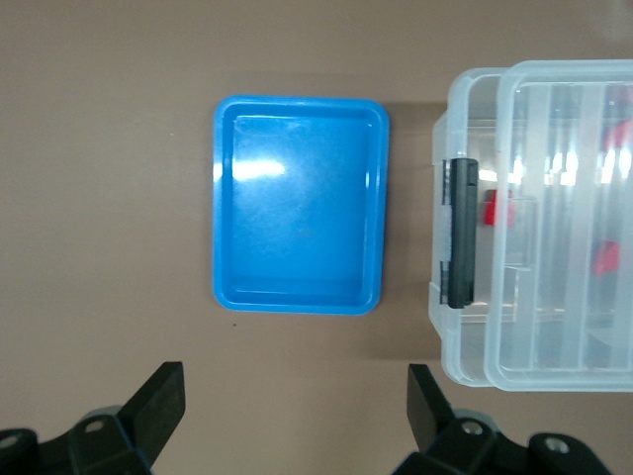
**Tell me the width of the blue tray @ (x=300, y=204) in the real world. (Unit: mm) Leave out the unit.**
267

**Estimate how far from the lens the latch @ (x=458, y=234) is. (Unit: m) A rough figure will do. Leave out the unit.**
0.45

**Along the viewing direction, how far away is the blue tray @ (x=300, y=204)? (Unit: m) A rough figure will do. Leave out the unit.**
0.62

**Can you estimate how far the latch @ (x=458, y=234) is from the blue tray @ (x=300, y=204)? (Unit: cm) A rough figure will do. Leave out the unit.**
26

